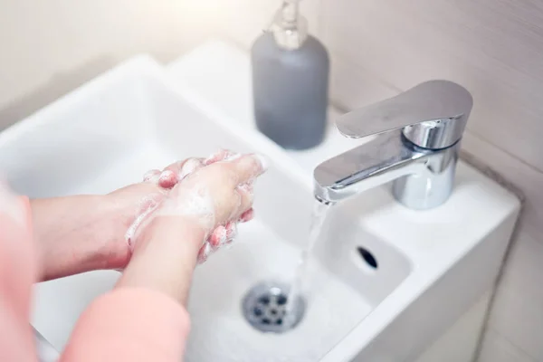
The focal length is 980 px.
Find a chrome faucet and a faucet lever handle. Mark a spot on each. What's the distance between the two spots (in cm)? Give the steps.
Chrome faucet: pixel (401, 147), depth: about 80.3 cm
Faucet lever handle: pixel (415, 115), depth: about 75.9 cm
Difference across the image: about 2.4 cm
Depth difference = 80.3 - 75.9 = 4.4 cm
Straight-line distance = sqrt(difference across the image^2 + depth difference^2) = sqrt(2.4^2 + 4.4^2) = 5.0 cm
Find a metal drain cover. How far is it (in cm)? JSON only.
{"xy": [271, 308], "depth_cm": 90.1}
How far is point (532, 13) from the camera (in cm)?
73.8
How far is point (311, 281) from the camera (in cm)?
90.7
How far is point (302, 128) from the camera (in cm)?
89.5
